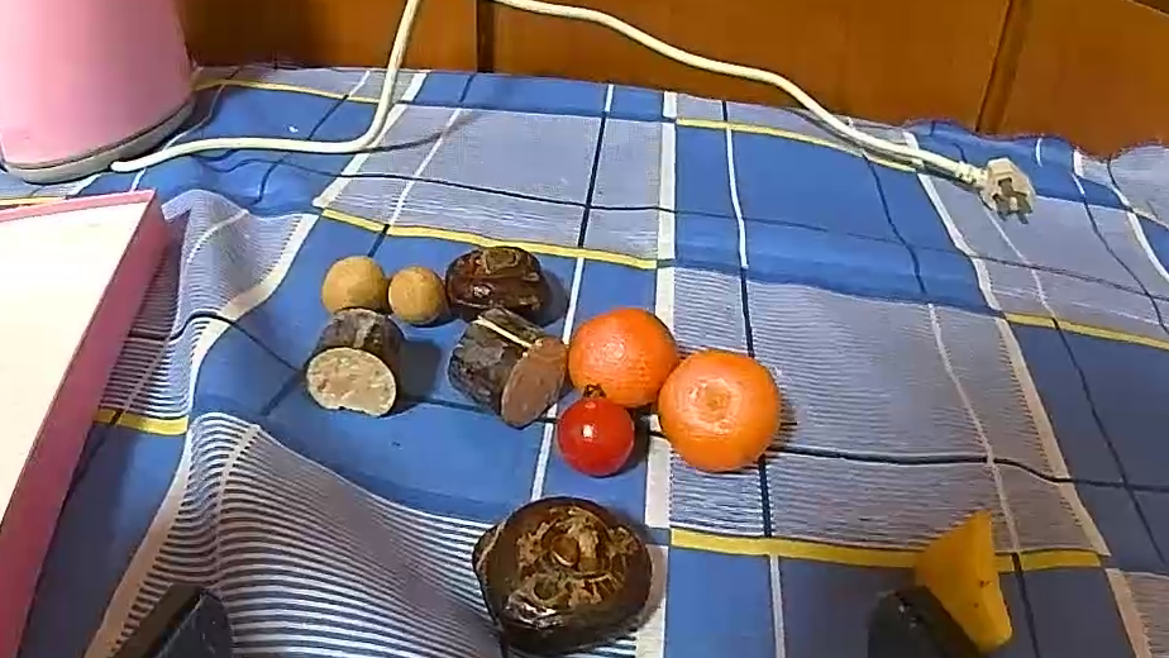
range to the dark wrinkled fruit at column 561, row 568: 205 millimeters
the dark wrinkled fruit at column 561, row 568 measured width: 48 millimeters
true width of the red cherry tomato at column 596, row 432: 26 millimeters
